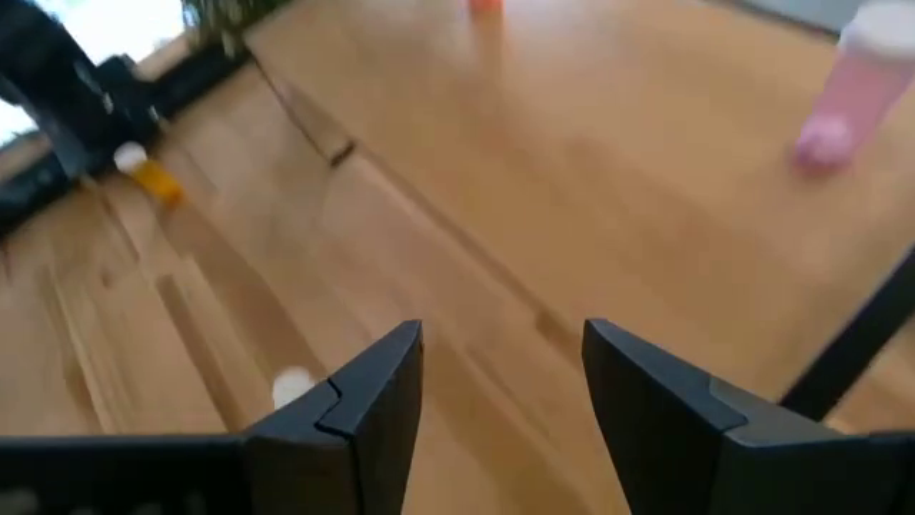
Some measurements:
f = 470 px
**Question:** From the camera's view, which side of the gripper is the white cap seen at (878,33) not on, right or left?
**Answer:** left

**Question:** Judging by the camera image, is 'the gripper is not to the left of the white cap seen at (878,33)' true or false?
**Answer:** false

